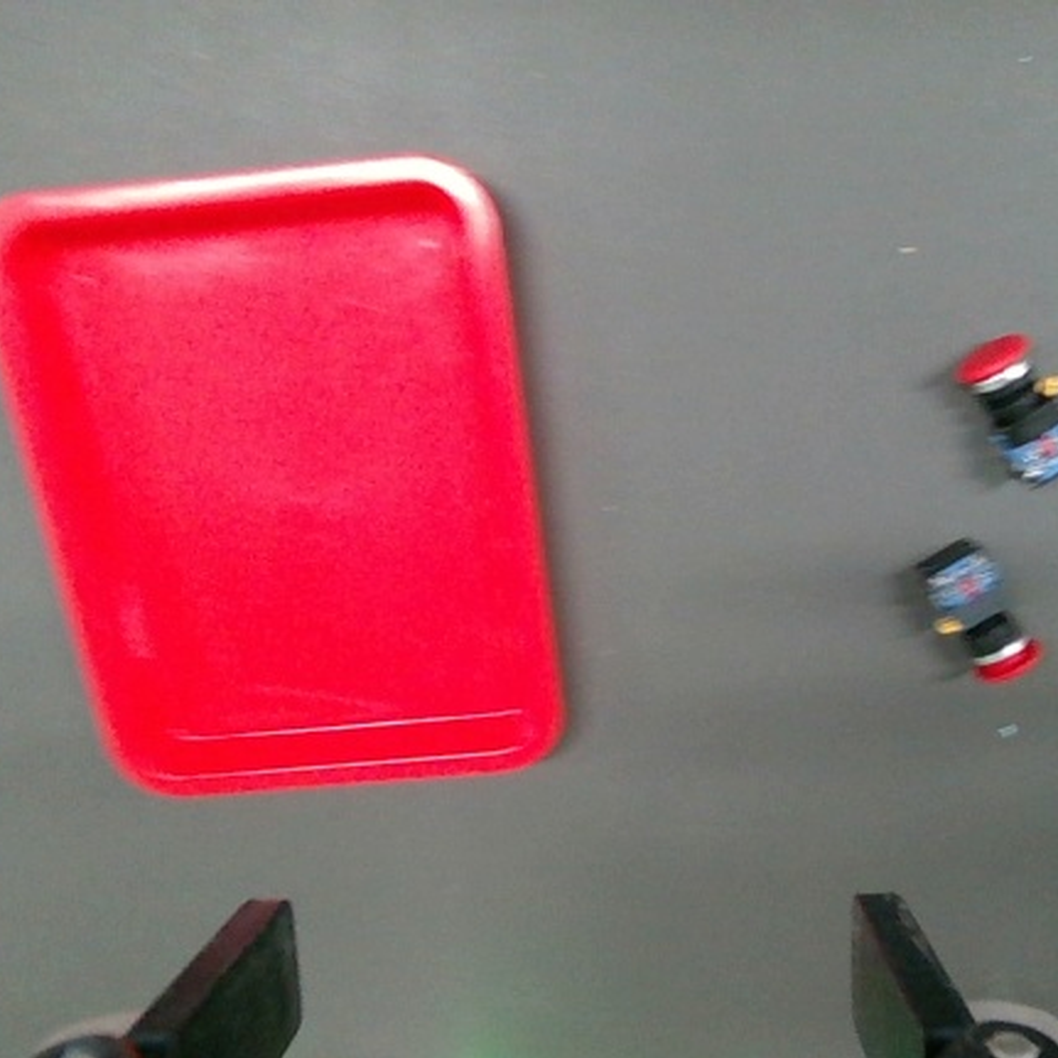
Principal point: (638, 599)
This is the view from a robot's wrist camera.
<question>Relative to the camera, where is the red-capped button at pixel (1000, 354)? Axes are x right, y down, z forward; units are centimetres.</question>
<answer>(18.6, -12.6, 48.8)</answer>
